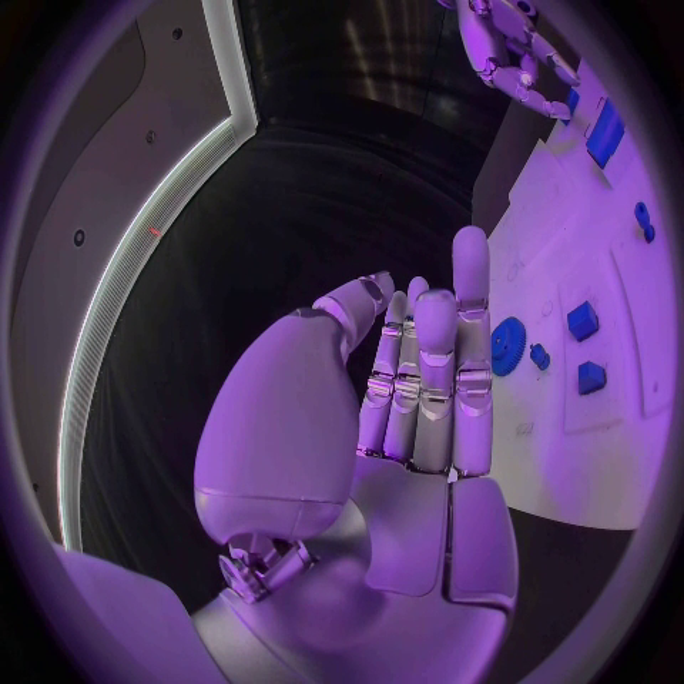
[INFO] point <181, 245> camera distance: 778 mm
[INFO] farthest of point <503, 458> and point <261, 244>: Point <261, 244>
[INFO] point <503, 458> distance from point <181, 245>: 1320 mm
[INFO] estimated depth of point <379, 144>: 953 mm
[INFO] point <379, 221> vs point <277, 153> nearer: Point <379, 221>
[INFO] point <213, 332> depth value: 621 mm
